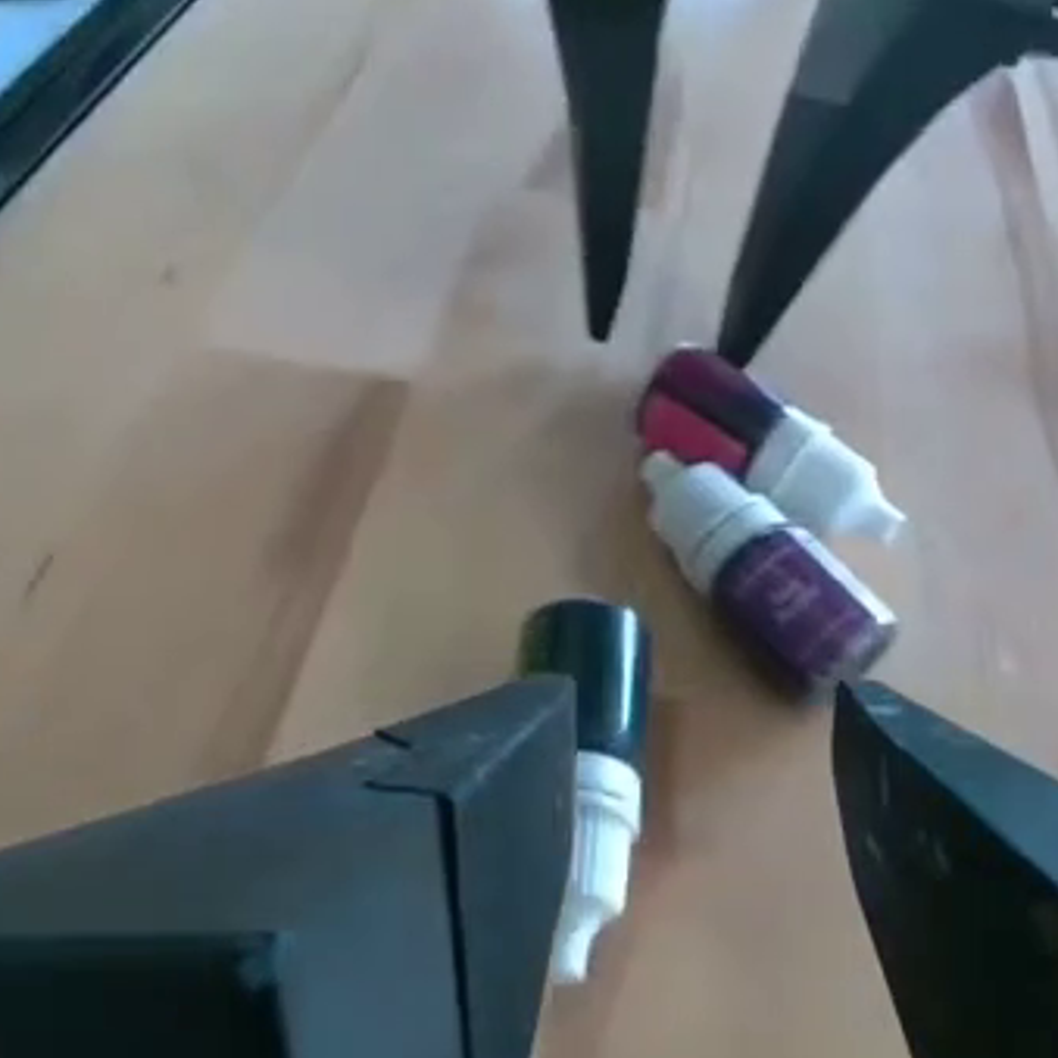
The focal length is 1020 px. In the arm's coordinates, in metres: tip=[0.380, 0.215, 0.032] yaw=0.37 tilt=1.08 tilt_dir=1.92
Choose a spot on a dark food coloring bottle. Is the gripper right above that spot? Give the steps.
Dark food coloring bottle: at (759, 563)
Spot straight below the gripper: (682, 872)
Gap right in the image ≈ 0.011 m
Gap up in the image ≈ 0.041 m
Image right, in the arm's axes = (cos(yaw), sin(yaw)) = (cos(0.37), sin(0.37)) = (0.932, 0.362)
Image up, in the arm's axes = (-sin(yaw), cos(yaw)) = (-0.362, 0.932)
Move = gap right * image right + gap up * image up = 0.011 * (0.932, 0.362) + 0.041 * (-0.362, 0.932) = (-0.005, 0.042) m
New position = tip + move = (0.380, 0.215) + (-0.005, 0.042) = (0.375, 0.257) m
Length of the move = sqrt((-0.005)^2 + 0.042^2) = 0.042 m
Lined up (within 0.02 m)? 0.042 >= 0.02, so no
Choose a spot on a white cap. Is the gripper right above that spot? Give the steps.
White cap: at (607, 778)
Spot straight below the gripper: (682, 872)
Gap right in the image ≈ -0.012 m
Gap up in the image ≈ 0.006 m
Image right, in the arm's axes = (cos(yaw), sin(yaw)) = (cos(0.37), sin(0.37)) = (0.932, 0.362)
Image up, in the arm's axes = (-sin(yaw), cos(yaw)) = (-0.362, 0.932)
Move = gap right * image right + gap up * image up = -0.012 * (0.932, 0.362) + 0.006 * (-0.362, 0.932) = (-0.013, 0.001) m
New position = tip + move = (0.380, 0.215) + (-0.013, 0.001) = (0.367, 0.216) m
Length of the move = sqrt((-0.013)^2 + 0.001^2) = 0.013 m
Lined up (within 0.02 m)? 0.013 < 0.02, so yes
